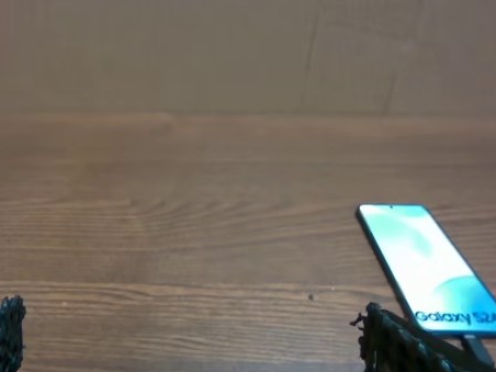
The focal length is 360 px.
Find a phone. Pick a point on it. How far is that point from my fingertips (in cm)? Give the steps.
Where the fingertips would meet: pixel (192, 324), depth ≈ 9.5 cm
Phone: pixel (450, 303), depth ≈ 28.8 cm
Ahead = object depth − fingertip depth = 28.8 − 9.5 = 19.3 cm
Right of the fingertips ≈ 20.8 cm
Down from the fingertips ≈ 5.2 cm
Total distance = √(ahead² + right² + down²) = √(19.3² + 20.8² + 5.2²) = 28.8 cm
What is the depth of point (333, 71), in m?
0.57
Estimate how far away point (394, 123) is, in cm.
57.7
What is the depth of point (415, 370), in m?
0.08
